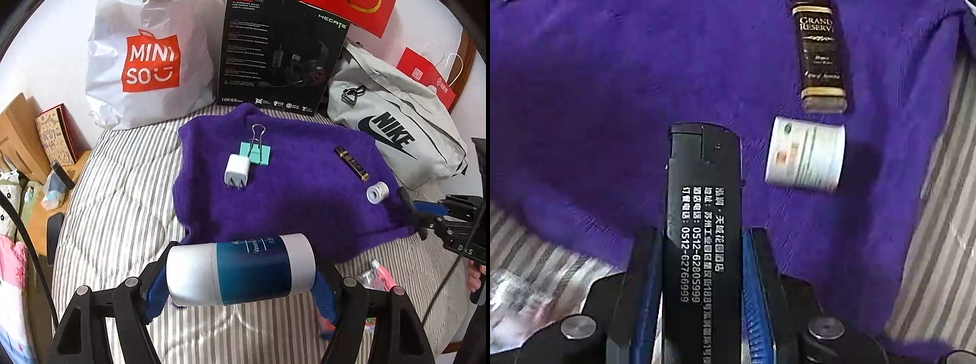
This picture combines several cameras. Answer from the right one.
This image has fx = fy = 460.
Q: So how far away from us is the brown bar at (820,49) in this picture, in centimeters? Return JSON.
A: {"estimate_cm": 23.0}
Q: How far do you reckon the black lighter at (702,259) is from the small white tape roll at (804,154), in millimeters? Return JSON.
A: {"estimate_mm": 86}
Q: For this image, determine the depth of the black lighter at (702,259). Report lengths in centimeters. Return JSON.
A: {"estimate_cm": 11.4}
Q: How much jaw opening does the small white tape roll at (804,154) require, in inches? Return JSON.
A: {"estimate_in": 1.3}
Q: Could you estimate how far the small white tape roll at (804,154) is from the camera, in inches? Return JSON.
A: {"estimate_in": 7.3}
